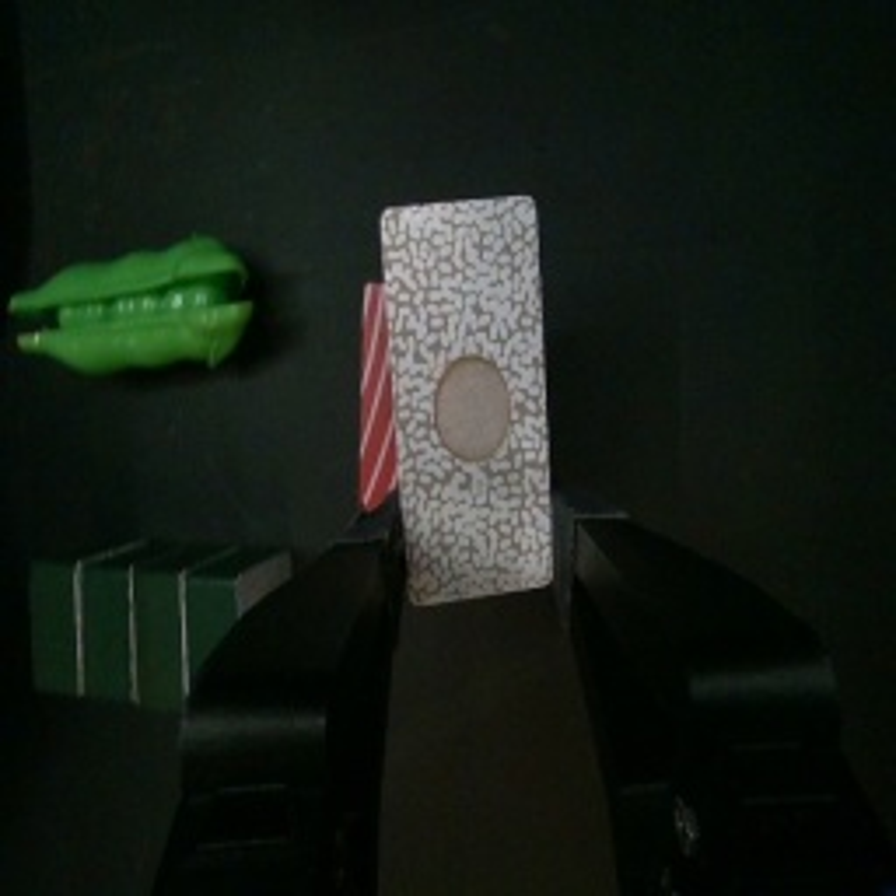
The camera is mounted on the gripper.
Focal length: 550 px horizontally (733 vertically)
Input: From this photo, how wide is the rice, in centimeters? Just the number.
Output: 3.4
Input: From where this photo was taken, how far away is the rice, in centimeters? Just the number.
Output: 12.5
